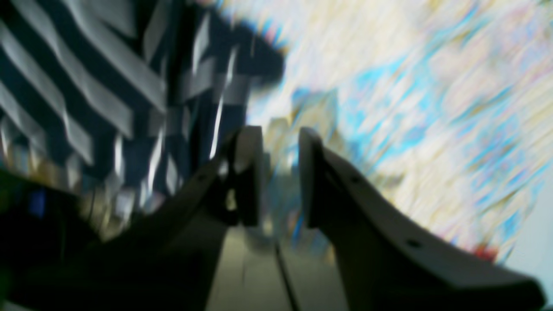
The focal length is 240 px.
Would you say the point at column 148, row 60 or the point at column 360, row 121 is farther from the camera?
point at column 360, row 121
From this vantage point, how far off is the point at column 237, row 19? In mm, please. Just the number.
180
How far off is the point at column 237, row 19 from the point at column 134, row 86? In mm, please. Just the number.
92
